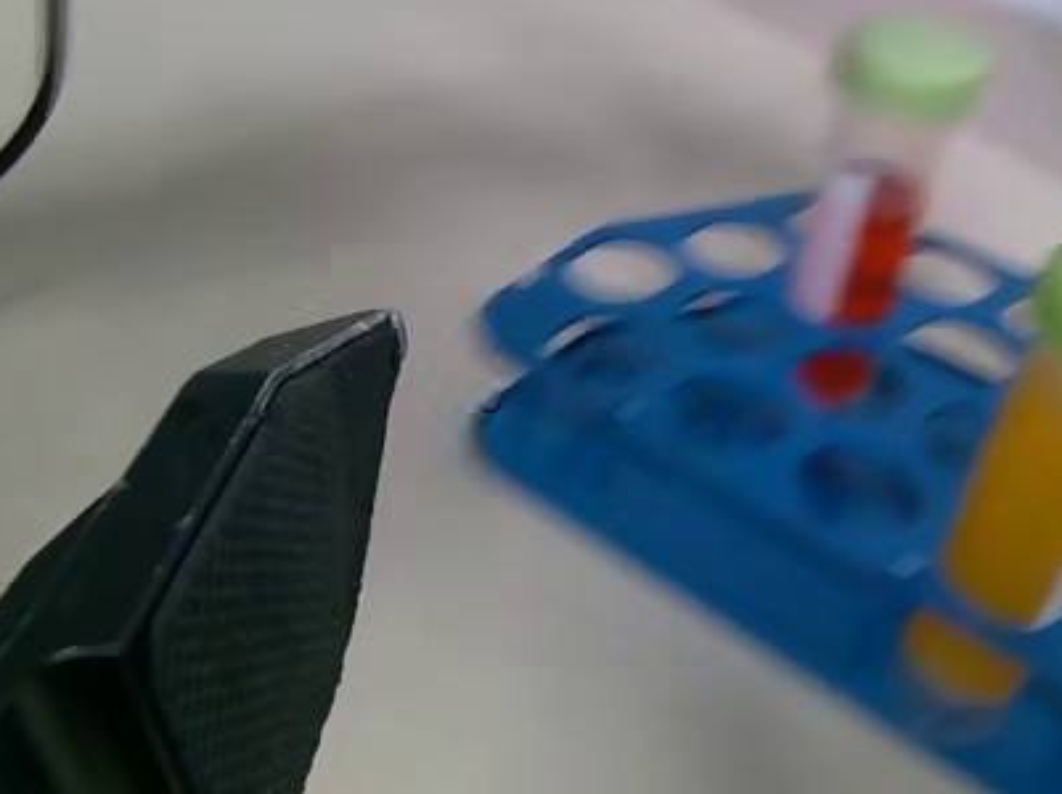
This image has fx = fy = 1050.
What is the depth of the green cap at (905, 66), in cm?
24.1
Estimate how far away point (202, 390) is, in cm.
7.2
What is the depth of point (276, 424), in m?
0.07
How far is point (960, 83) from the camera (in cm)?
23.9
